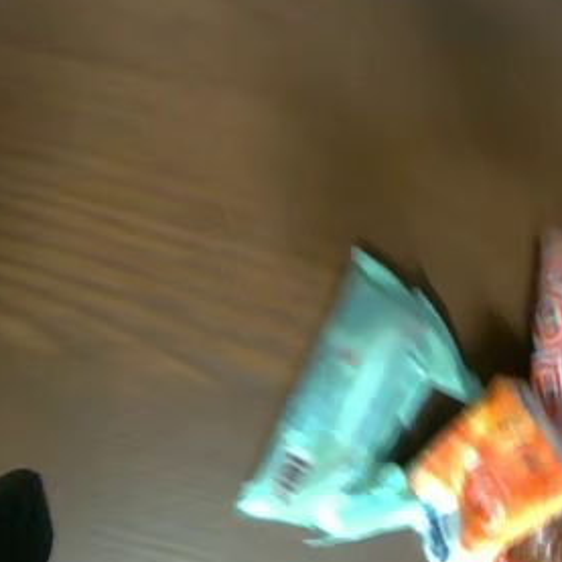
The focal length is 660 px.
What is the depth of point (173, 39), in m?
0.332
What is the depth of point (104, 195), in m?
0.317
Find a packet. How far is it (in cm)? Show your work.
Position in the image: (498, 479)
Edges: (443, 432), (522, 536)
Size in the image = √((522 - 443)² + (536 - 432)²) = 131 px
True size ≈ 4.9 cm
Distance = focal length × true size / size in the image = 660 × 4.9 / 131 = 24.7 cm
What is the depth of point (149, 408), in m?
0.303
